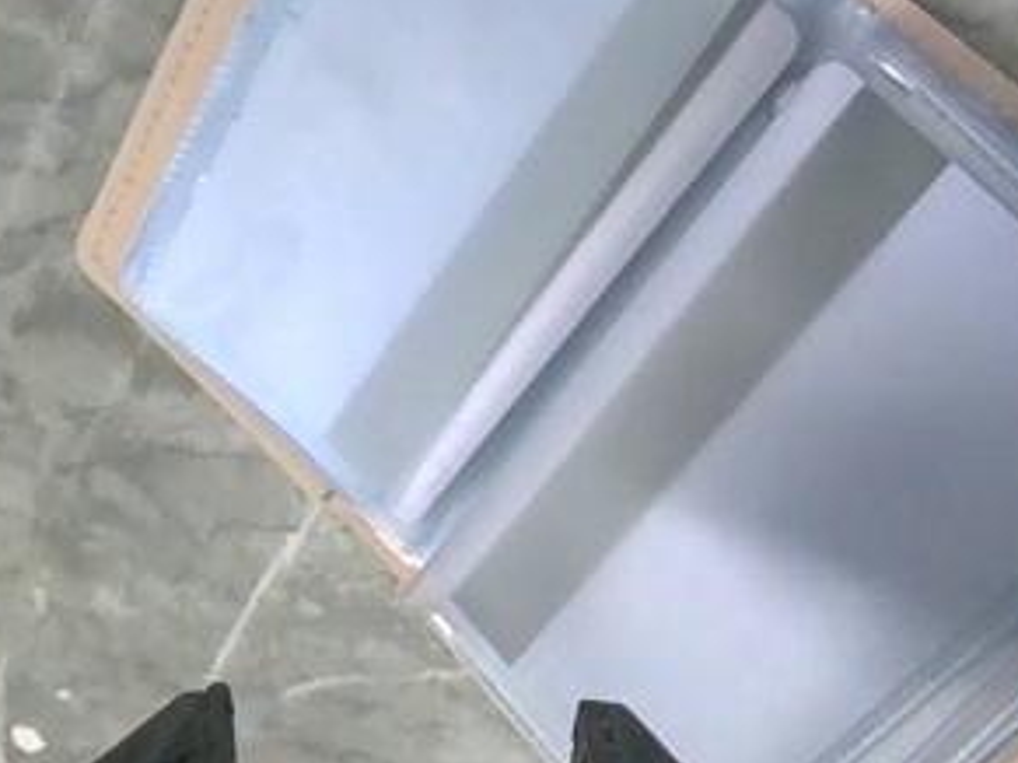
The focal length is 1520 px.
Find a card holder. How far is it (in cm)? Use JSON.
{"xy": [813, 421], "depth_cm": 17.4}
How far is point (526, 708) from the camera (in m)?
0.205
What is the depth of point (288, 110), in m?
0.204
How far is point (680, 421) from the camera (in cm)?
18.3
